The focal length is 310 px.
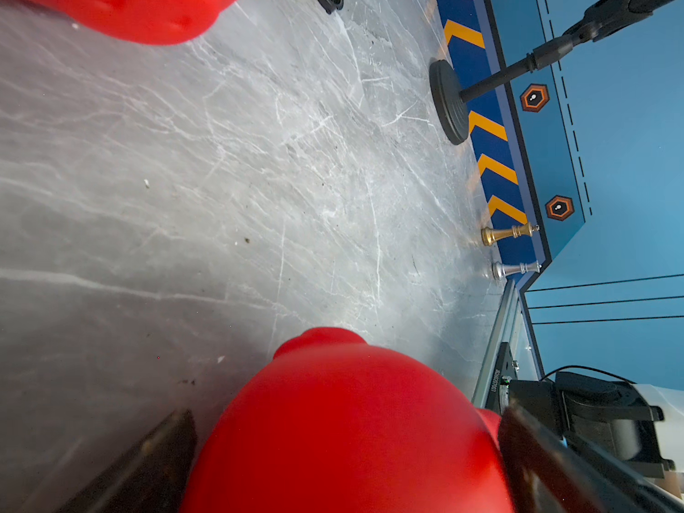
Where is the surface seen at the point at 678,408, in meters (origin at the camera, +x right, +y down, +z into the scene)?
(0.326, 0.138, 0.292)

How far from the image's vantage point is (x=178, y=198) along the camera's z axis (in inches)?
4.90

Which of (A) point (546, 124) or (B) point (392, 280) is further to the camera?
(A) point (546, 124)

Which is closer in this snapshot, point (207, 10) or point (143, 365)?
point (207, 10)

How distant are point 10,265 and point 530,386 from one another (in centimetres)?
47.5

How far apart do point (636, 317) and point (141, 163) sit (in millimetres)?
785

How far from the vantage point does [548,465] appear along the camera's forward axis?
7.5cm

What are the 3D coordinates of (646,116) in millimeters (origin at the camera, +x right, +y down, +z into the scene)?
(491, -212, 480)

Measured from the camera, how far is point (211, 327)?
0.127 meters

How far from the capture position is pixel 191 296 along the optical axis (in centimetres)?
12.3

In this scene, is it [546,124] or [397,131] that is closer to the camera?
[397,131]

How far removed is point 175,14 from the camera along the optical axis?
0.078 meters

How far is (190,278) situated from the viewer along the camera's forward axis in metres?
0.124

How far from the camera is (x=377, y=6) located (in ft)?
1.027

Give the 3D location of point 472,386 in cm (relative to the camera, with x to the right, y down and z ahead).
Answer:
(15.4, 14.2, 36.0)

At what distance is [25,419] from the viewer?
8.4 cm

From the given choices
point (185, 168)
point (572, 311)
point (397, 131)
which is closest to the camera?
point (185, 168)

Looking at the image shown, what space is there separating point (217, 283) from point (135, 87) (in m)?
0.077

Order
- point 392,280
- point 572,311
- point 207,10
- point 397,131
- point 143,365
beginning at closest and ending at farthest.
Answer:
point 207,10, point 143,365, point 392,280, point 397,131, point 572,311

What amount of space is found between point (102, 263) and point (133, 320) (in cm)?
2.0

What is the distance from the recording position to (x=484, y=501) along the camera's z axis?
7.5cm

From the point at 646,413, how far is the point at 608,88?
0.473 m

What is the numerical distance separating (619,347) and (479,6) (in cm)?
66.9
